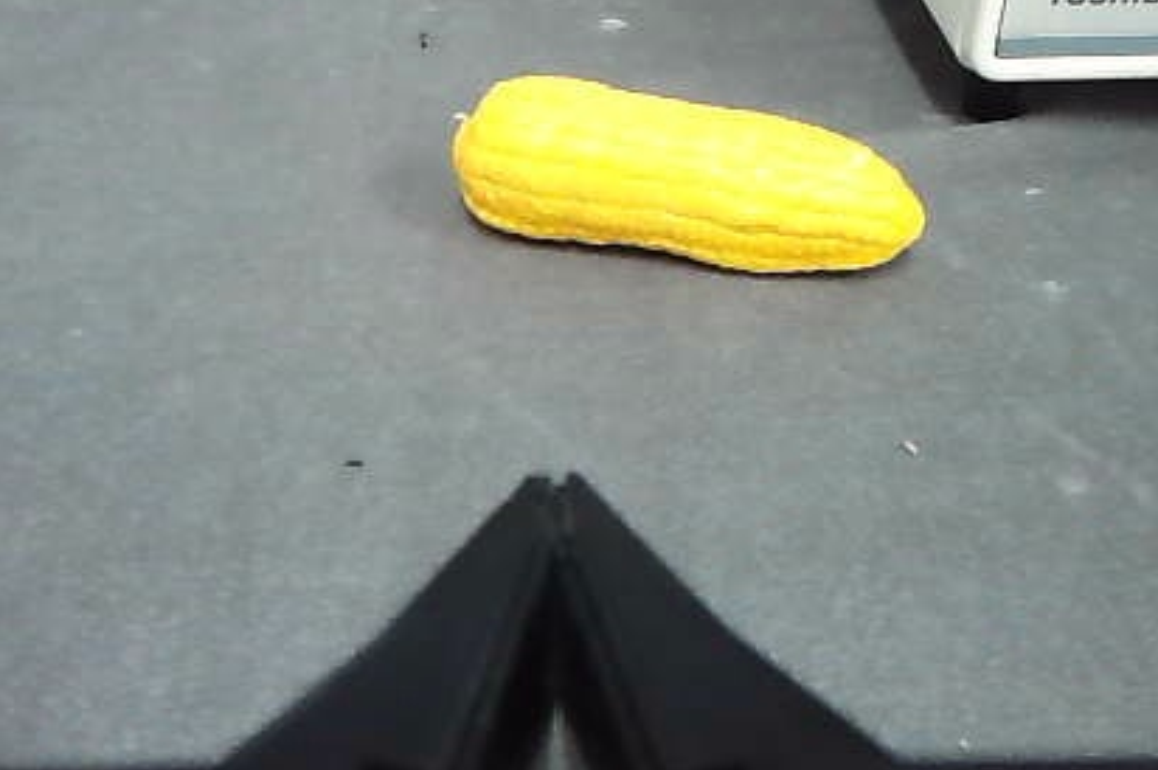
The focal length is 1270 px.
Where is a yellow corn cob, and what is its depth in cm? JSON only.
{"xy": [560, 158], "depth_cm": 35.8}
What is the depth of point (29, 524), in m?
0.29
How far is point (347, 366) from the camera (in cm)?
33.4
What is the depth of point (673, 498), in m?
0.29
